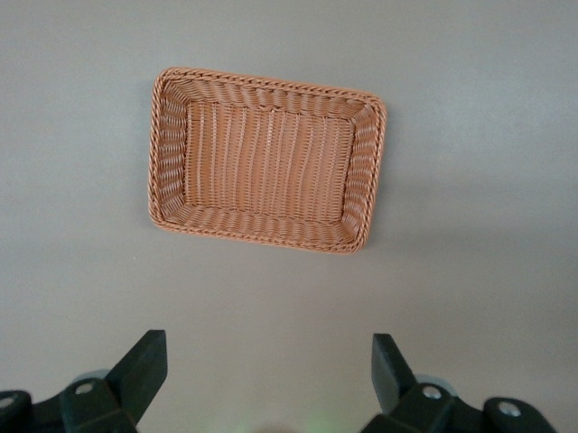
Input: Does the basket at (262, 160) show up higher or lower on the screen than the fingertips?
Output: Higher
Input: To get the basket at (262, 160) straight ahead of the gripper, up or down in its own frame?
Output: Up
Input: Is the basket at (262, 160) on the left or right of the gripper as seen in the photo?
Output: Left
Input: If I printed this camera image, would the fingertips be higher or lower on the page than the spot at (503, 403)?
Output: Higher
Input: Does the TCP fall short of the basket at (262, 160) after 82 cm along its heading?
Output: Nope
